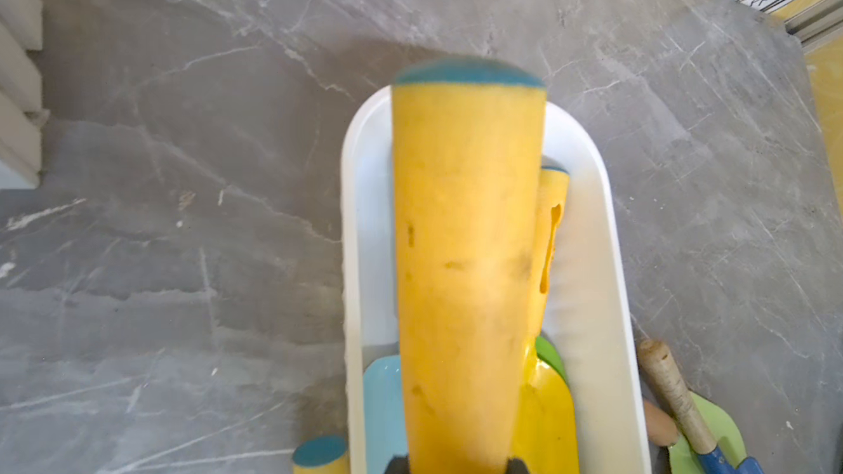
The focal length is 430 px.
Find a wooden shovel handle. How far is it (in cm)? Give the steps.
Pixel: (655, 355)
Opposite edges: (646, 340), (705, 454)
Apparent size = √((705 - 646)² + (454 - 340)²) = 128 px
Actual size ≈ 9.5 cm
Distance from the camera = focal length × actual size / apparent size = 430 × 9.5 / 128 = 31.9 cm
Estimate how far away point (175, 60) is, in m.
0.232
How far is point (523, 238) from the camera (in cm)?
7.7
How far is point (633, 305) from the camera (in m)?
0.342
